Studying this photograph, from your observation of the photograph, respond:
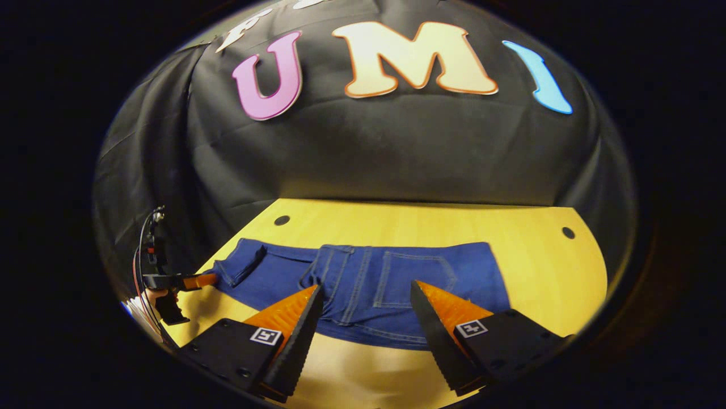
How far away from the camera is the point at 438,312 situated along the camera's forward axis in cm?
9.3

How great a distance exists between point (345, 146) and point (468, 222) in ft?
1.273

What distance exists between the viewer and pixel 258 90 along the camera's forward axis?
34.3 centimetres

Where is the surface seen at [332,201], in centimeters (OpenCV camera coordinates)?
(-10.1, -2.7, 59.6)

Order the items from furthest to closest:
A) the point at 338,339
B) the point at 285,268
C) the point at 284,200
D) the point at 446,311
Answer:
1. the point at 284,200
2. the point at 285,268
3. the point at 338,339
4. the point at 446,311

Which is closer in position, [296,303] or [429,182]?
[296,303]

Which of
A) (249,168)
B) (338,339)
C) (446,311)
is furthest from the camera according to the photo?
(249,168)

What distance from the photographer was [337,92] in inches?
13.04

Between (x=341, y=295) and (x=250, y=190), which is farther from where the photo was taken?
(x=250, y=190)

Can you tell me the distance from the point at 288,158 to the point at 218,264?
1.289 feet

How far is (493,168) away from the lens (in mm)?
347

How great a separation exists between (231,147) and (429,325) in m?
0.719

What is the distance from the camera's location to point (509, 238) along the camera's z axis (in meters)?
0.352

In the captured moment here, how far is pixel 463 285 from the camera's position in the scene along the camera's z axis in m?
0.266

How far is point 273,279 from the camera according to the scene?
337 mm

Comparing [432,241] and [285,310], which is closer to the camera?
[285,310]

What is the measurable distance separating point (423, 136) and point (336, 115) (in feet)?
0.676

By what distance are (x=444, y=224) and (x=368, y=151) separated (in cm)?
28.4

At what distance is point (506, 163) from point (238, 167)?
2.697 feet

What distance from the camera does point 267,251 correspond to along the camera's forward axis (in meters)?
0.414

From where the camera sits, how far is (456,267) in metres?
0.306

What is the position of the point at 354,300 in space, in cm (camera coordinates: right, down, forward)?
(-1.6, 17.8, 27.9)

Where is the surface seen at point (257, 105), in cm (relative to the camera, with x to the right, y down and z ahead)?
(-30.4, -33.8, 37.5)
